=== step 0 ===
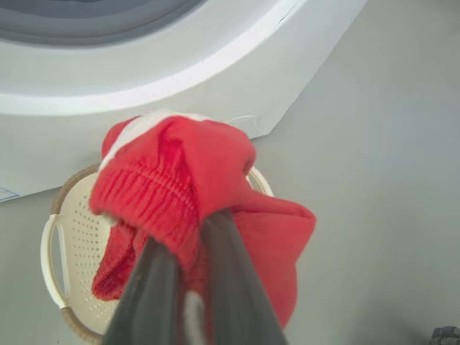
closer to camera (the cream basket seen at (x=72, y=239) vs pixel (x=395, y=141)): the cream basket seen at (x=72, y=239)
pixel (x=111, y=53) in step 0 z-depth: 23.4 cm
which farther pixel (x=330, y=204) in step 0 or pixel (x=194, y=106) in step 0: pixel (x=330, y=204) in step 0
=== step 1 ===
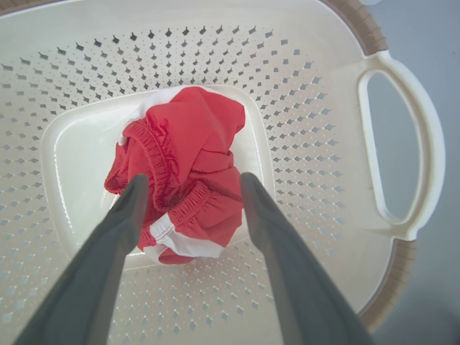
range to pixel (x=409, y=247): 16.8 cm
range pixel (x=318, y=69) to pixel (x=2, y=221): 28.1 cm
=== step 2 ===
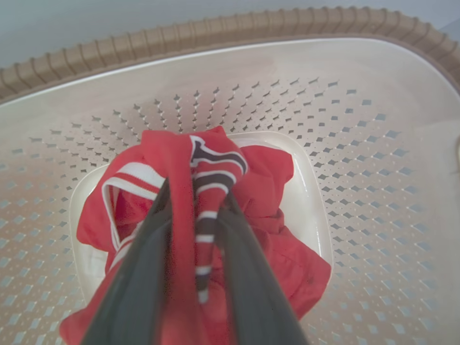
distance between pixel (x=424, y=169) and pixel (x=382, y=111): 4.6 cm
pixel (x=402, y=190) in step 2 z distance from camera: 18.5 cm
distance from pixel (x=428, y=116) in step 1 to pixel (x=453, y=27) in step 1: 36.1 cm
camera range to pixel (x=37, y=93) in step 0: 23.9 cm
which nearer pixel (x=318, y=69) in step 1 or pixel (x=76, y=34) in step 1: pixel (x=76, y=34) in step 1
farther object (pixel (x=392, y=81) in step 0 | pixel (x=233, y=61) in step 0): pixel (x=392, y=81) in step 0
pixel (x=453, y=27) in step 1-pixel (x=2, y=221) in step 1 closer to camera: pixel (x=2, y=221) in step 1
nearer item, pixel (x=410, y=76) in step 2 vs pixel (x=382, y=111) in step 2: pixel (x=410, y=76) in step 2
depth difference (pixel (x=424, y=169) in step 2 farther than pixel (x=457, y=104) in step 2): 2.7 cm
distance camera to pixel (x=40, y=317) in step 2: 15.8 cm
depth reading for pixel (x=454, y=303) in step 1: 38.5 cm
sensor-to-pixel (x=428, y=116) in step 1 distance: 14.9 cm
